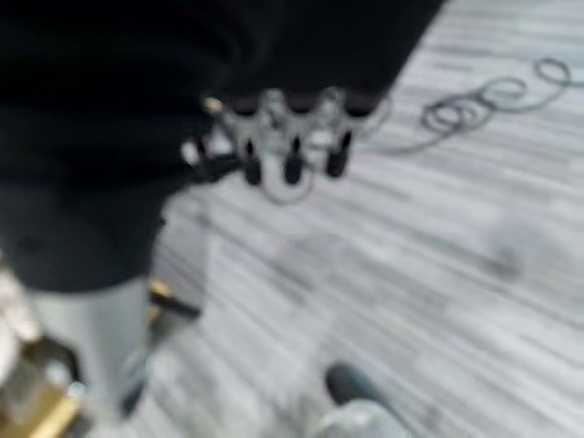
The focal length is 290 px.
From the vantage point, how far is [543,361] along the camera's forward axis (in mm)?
470

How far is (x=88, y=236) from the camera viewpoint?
0.081 metres

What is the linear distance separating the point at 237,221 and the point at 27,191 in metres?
0.765

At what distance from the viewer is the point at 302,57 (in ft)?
0.255

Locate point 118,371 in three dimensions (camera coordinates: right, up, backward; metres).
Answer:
(-0.079, -0.068, -0.143)

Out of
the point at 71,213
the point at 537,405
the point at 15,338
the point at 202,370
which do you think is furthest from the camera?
the point at 202,370

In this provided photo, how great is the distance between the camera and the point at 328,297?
63.4cm

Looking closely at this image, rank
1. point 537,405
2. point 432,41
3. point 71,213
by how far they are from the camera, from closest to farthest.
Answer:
point 71,213
point 537,405
point 432,41

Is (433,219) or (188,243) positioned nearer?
(433,219)

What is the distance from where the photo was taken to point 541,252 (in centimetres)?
55.4

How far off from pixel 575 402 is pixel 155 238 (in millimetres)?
655

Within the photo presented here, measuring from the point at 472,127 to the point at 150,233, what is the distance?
0.899 m

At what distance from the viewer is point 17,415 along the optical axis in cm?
55.7

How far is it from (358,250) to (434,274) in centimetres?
16.1

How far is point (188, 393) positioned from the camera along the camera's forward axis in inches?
24.72

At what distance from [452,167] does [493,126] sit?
170 millimetres

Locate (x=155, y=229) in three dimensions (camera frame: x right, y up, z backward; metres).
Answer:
(-0.042, 0.001, -0.097)

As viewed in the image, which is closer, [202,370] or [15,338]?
[15,338]

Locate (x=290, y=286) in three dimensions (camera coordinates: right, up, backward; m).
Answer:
(0.029, -0.126, -0.675)

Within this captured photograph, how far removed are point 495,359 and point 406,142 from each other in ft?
1.803

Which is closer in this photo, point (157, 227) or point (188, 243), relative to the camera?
point (157, 227)

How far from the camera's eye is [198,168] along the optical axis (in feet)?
0.546

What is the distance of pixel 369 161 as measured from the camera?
0.788 meters
